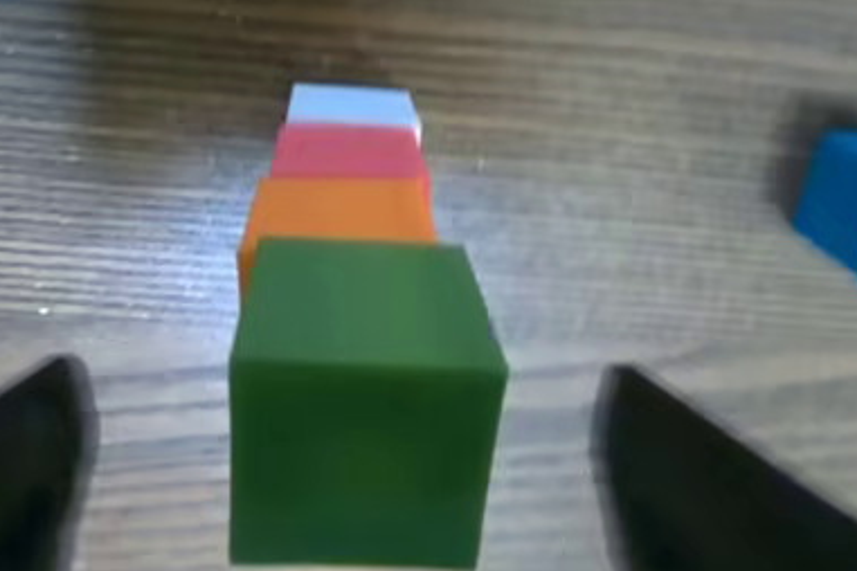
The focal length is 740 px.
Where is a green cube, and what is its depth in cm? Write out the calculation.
Position in the image: (367, 360)
Edges: (229, 400), (499, 406)
Size in pixels = √((499 - 229)² + (406 - 400)²) = 270 px
Real size ≈ 2.5 cm
Depth = focal length · real size / size in pixels = 740 · 2.5 / 270 = 6.9 cm
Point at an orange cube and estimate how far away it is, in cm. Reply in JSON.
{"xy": [307, 210], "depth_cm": 10.0}
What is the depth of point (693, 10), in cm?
15.9
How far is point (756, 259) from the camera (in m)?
0.180
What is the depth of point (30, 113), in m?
0.166
